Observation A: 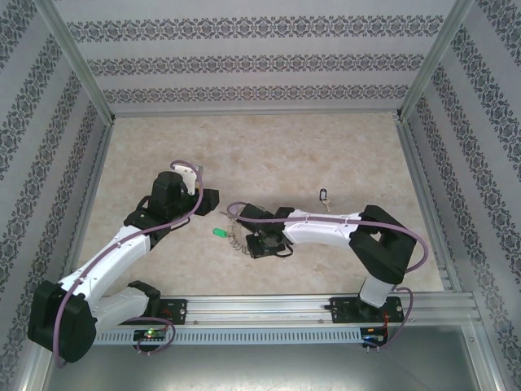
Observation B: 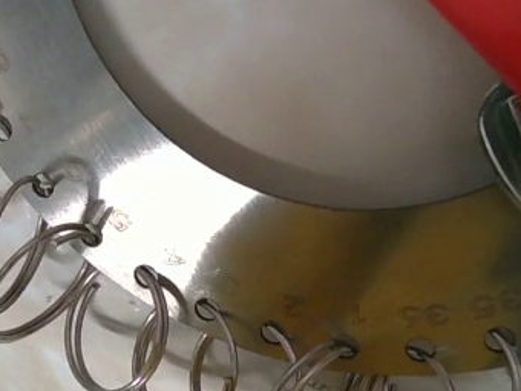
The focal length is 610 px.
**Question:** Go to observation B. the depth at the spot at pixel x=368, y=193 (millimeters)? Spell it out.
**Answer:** Ninety-three millimetres.

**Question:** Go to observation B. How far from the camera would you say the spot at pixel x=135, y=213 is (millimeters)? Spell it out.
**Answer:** One hundred two millimetres.

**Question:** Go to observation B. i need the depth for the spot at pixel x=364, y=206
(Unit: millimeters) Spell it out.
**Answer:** Ninety-four millimetres.

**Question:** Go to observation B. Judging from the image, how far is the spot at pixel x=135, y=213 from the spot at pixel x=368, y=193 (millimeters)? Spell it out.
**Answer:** Thirty-nine millimetres.

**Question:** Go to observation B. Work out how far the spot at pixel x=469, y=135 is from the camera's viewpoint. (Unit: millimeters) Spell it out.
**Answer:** Eighty-seven millimetres.

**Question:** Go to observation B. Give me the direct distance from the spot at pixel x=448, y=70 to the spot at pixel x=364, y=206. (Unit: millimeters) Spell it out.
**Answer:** Twenty-four millimetres.

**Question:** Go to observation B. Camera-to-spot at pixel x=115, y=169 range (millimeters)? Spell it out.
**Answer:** One hundred millimetres.

